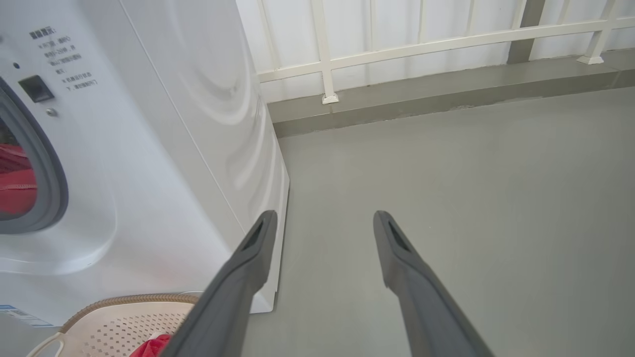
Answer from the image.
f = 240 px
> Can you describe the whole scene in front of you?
A front-loading laundry machine stands on the left of a smooth grey floor, with a perforated basket at the lower left. A pale railing runs along a low ledge at the back, and the two dark gripper fingers reach in from the bottom over mostly bare floor.
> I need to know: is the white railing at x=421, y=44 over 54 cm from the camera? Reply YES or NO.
YES
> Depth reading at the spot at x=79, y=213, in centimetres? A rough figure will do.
approximately 31 cm
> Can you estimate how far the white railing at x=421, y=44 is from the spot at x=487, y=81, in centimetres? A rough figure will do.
approximately 32 cm
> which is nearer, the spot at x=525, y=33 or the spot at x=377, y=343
the spot at x=377, y=343
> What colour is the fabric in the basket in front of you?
Red.
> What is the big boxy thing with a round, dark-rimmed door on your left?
It is a front-loading laundry machine, such as a washing machine.
